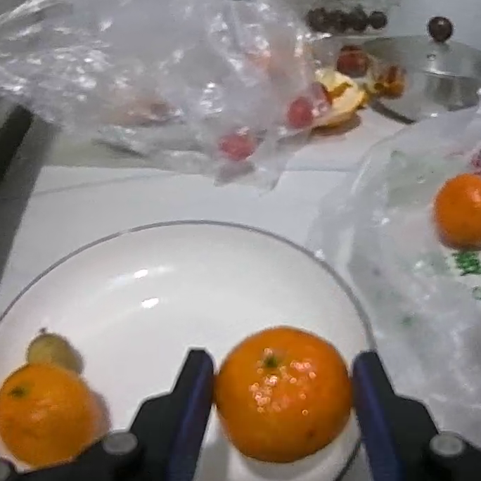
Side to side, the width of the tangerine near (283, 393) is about 3.8 cm.
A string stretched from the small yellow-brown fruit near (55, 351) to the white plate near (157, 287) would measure 6.9 cm.
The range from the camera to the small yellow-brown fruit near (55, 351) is 17.0 cm.
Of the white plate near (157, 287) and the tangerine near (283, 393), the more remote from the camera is the white plate.
